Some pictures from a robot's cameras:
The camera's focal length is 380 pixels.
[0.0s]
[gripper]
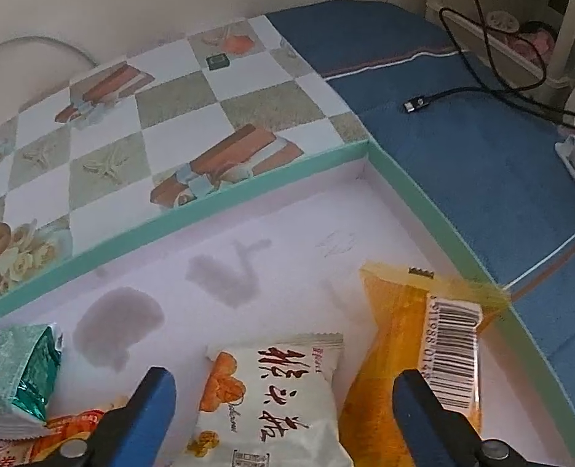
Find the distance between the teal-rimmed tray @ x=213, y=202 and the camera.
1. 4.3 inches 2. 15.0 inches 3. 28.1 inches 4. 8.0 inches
4

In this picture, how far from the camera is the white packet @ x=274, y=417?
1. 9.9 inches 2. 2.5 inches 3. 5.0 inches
3

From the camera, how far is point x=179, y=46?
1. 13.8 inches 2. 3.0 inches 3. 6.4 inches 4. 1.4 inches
1

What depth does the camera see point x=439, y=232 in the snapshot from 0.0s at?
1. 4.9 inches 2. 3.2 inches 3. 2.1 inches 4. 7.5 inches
4

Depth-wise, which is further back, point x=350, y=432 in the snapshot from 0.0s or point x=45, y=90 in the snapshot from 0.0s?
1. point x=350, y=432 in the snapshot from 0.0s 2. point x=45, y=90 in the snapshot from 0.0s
2

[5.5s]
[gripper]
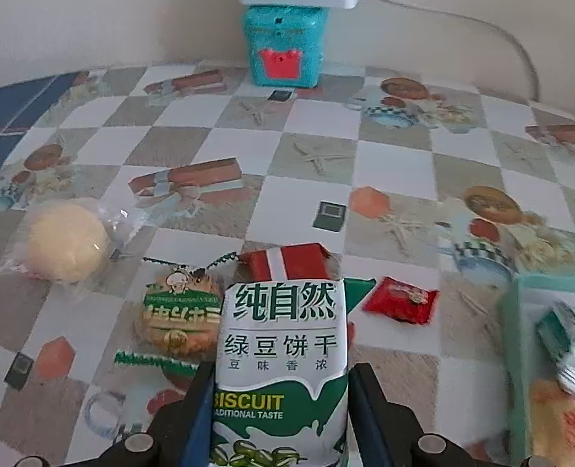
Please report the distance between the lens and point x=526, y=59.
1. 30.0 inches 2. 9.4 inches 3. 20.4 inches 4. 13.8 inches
4

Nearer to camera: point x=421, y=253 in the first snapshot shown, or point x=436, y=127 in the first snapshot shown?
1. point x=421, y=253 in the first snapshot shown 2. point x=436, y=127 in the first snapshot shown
1

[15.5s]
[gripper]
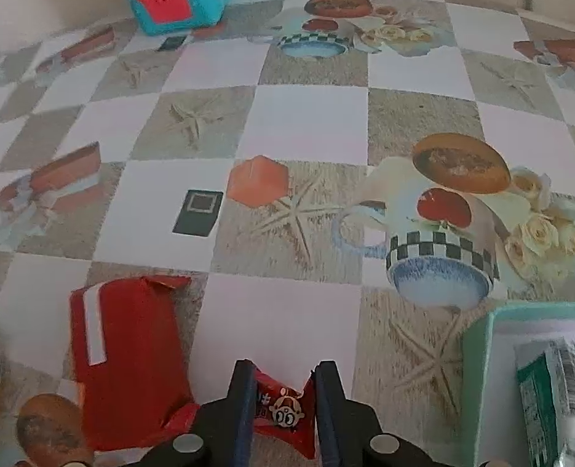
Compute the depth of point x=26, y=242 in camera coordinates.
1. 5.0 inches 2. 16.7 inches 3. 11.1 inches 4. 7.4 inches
4

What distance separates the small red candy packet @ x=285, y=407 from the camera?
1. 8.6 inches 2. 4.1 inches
2

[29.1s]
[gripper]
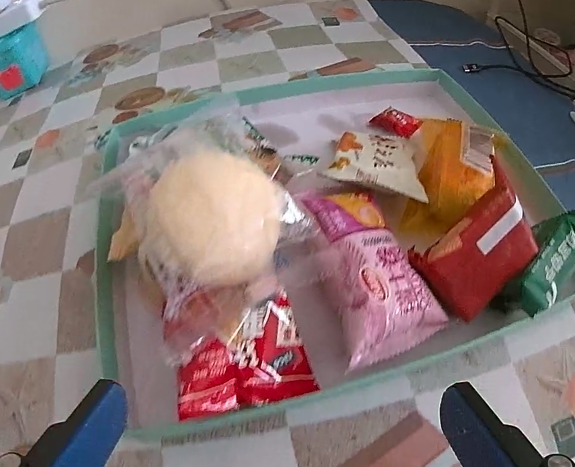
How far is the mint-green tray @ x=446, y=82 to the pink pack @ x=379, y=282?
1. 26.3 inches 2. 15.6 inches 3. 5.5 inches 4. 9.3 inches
4

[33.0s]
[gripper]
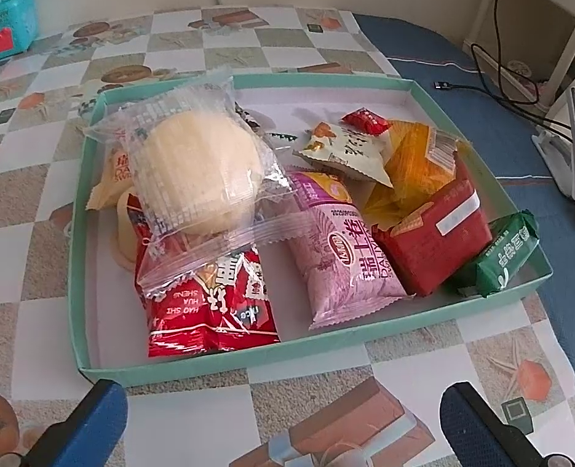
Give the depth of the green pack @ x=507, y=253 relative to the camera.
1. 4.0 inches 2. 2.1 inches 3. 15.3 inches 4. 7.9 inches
4

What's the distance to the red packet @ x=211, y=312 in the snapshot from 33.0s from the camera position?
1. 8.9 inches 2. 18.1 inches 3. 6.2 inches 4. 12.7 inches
3

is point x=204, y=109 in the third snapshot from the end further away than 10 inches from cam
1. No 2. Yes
1

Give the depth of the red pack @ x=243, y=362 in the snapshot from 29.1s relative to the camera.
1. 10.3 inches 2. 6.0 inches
2

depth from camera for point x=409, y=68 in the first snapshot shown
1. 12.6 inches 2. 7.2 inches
1

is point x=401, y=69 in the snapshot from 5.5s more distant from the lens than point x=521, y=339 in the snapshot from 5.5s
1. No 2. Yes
2

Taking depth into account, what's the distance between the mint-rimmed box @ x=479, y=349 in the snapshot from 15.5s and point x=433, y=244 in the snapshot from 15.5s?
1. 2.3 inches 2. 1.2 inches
1

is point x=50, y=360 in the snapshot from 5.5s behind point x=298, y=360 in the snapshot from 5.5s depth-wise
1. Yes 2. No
1

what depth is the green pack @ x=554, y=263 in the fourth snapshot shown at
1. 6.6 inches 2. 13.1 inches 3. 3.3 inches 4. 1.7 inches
1

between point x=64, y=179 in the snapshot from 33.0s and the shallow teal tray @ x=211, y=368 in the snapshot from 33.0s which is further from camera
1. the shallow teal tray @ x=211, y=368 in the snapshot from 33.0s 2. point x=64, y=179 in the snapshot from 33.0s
2

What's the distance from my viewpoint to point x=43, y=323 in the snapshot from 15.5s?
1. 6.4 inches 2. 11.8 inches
1

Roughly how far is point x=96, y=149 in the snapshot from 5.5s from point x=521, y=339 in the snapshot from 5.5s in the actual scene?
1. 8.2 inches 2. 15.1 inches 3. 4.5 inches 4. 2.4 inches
2

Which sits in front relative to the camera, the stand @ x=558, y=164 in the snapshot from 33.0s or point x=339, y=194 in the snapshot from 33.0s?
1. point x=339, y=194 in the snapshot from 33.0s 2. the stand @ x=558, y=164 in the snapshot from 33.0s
1

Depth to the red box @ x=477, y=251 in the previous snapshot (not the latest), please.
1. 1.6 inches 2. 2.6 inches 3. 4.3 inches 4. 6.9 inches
4

